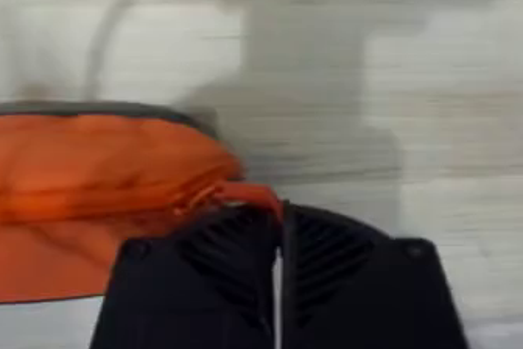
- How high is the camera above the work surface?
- 288 mm
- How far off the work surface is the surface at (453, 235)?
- 0 mm
